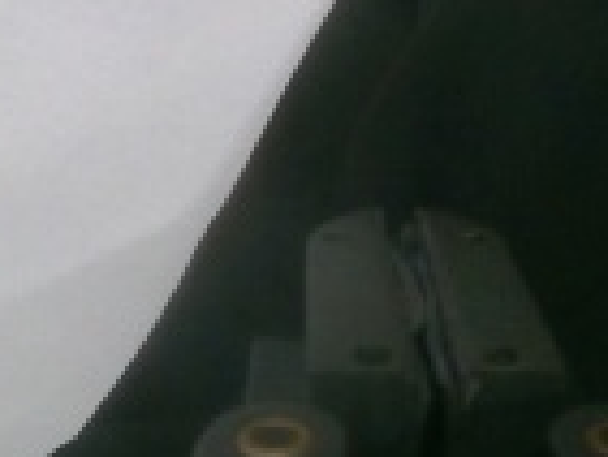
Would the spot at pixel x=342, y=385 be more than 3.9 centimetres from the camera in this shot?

Yes.

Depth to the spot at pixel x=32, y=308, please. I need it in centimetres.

Roughly 11.8 centimetres from the viewpoint.

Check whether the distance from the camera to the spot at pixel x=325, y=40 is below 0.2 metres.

Yes.

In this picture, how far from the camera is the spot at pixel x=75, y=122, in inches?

Somewhere near 5.0 inches.

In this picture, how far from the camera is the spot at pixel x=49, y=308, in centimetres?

11.8 centimetres or so.

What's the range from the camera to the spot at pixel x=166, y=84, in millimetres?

Looks like 131 millimetres.

